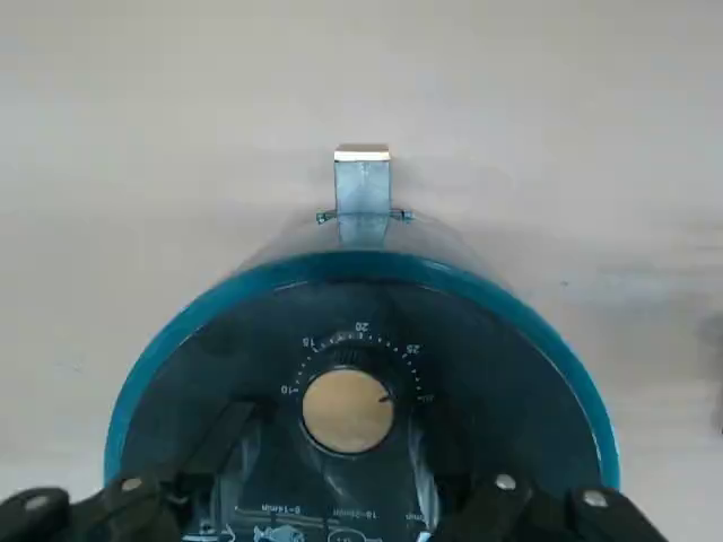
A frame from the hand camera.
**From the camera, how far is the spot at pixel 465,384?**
16.2cm.

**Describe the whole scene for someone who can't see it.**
A round, dark appliance with a teal rim sits on a pale surface, seen from above. A brass-coloured knob is at its centre, ringed by upside-down numbers, and a metal tab sticks out from the far edge. Black gripper fingers reach in from the bottom of the view.

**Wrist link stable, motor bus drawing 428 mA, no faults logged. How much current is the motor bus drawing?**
428 mA

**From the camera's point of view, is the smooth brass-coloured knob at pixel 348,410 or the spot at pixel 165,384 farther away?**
The spot at pixel 165,384.

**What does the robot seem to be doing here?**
Reaching to turn a dial

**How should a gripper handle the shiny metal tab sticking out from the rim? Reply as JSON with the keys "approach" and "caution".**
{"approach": "close the fingers gently on its two flat sides", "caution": "avoid bending it or catching the small pin through it"}

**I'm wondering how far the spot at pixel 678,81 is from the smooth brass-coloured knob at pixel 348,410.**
42.6cm.

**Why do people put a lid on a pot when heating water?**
A lid keeps the heat in, so the water boils sooner.

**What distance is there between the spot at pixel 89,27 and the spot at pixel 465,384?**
45.2cm.

